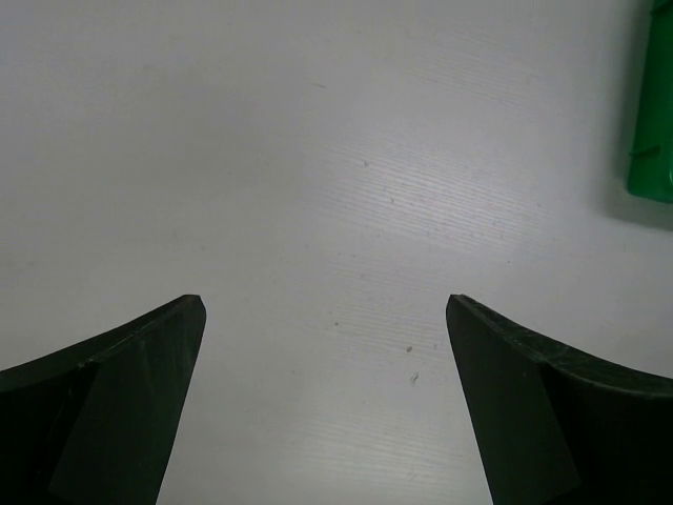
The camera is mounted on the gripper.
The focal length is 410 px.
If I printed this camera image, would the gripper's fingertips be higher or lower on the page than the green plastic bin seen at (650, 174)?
lower
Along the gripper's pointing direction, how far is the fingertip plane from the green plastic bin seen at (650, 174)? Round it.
22 cm
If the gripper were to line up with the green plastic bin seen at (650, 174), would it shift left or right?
right
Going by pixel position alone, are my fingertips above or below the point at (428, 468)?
above
